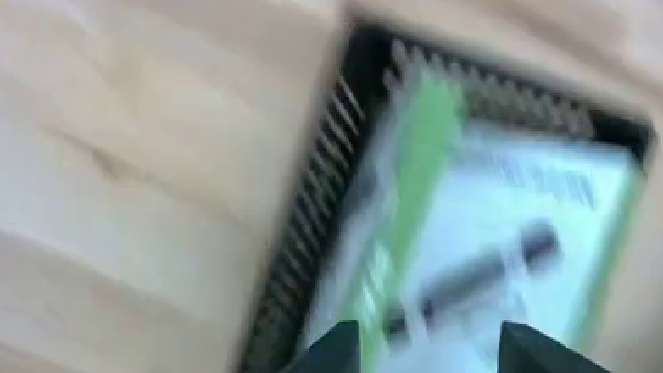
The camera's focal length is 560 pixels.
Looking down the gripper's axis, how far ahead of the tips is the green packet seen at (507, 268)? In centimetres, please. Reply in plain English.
About 7.3 centimetres, forward only.
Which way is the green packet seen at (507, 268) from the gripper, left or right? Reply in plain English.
Right, that's it.
